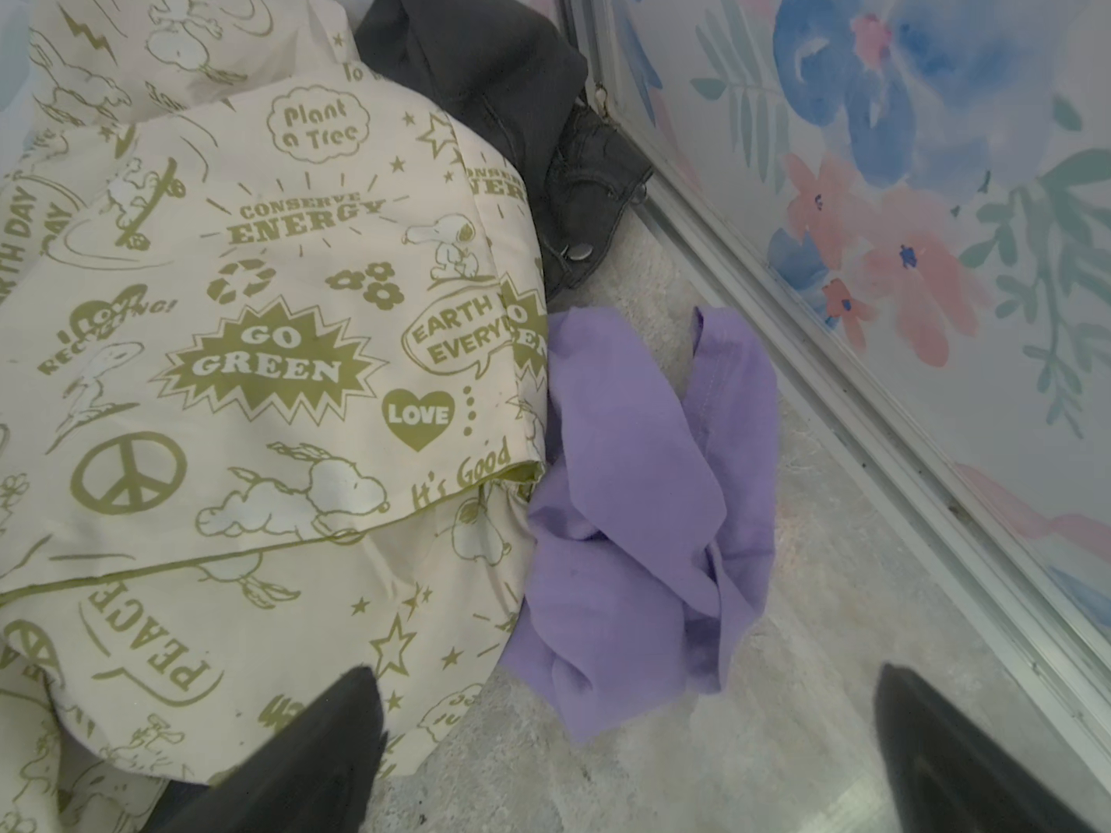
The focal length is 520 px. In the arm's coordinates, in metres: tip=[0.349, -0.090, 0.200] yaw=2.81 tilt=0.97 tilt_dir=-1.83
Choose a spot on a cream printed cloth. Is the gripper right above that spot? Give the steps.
Cream printed cloth: pixel (205, 334)
Where the gripper would land: (661, 702)
Error right in the image ≈ -0.192 m
Error up in the image ≈ 0.136 m
Image right, in the arm's axes = (cos(yaw), sin(yaw)) = (cos(2.81), sin(2.81)) = (-0.946, 0.326)
Image up, in the arm's axes = (-sin(yaw), cos(yaw)) = (-0.326, -0.946)
Move = error right * image right + error up * image up = -0.192 * (-0.946, 0.326) + 0.136 * (-0.326, -0.946) = (0.137, -0.191) m
Target = tip + move = (0.349, -0.090) + (0.137, -0.191) = (0.486, -0.281) m
Length of the move = sqrt(0.137^2 + (-0.191)^2) = 0.235 m
Lined up (within 0.02 m)? 0.235 >= 0.02, so no
